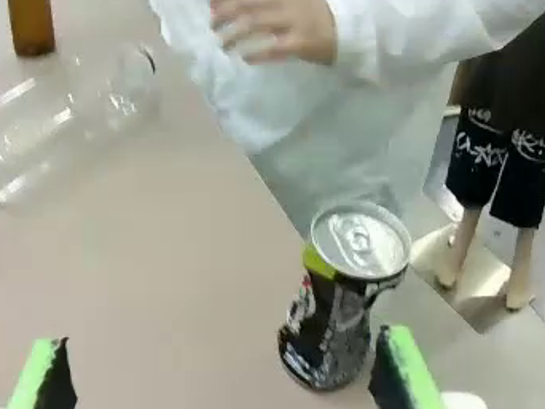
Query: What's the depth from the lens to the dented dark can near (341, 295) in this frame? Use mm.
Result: 282 millimeters
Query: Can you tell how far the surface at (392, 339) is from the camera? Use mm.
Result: 133 millimeters
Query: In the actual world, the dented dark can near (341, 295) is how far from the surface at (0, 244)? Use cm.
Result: 26.5 centimeters
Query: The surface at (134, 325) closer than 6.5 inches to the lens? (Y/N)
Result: N
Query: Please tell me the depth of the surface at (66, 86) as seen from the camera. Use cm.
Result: 60.1 centimeters
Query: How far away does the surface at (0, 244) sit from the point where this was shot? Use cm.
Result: 39.8 centimeters
